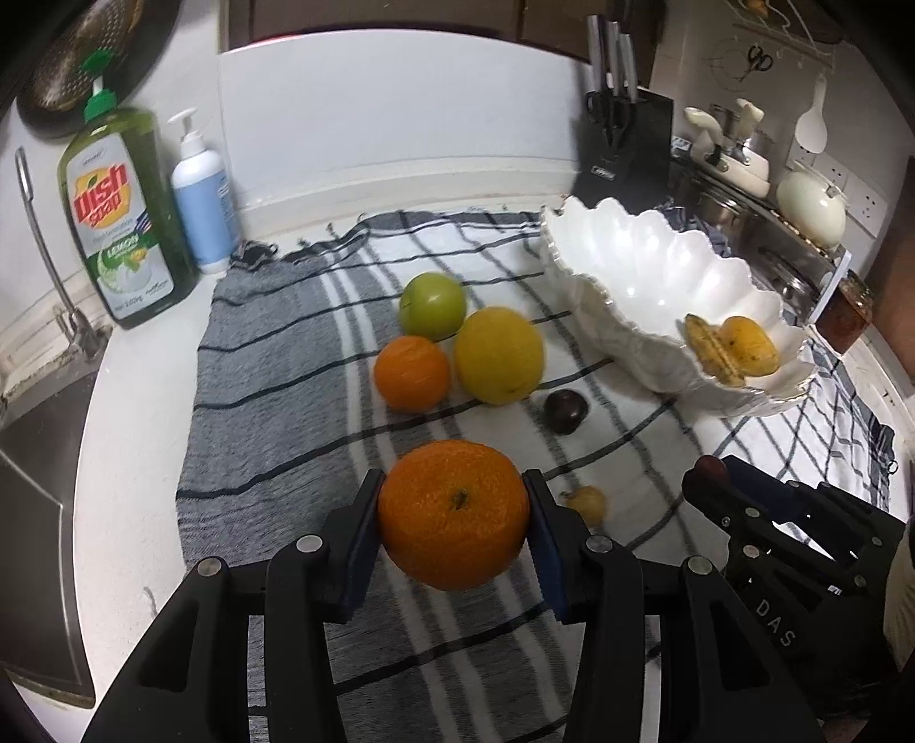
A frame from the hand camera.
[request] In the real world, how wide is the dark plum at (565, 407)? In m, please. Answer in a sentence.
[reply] A grasp on the dark plum at (565, 407) requires a jaw opening of about 0.025 m.
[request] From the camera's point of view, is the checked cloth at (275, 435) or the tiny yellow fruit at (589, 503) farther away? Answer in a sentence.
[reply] For the tiny yellow fruit at (589, 503) versus the checked cloth at (275, 435), the deeper object is the checked cloth.
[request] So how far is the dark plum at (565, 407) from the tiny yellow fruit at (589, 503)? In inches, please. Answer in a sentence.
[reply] Between the dark plum at (565, 407) and the tiny yellow fruit at (589, 503), the distance is 2.4 in.
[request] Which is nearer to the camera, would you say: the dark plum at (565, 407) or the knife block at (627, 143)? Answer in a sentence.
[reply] The nearer to the camera, of the dark plum at (565, 407) and the knife block at (627, 143), is the dark plum.
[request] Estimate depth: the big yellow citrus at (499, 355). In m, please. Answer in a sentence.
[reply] The big yellow citrus at (499, 355) is at a depth of 0.188 m.
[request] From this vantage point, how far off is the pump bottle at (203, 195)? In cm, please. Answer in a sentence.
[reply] From the lens, the pump bottle at (203, 195) is about 23.9 cm away.
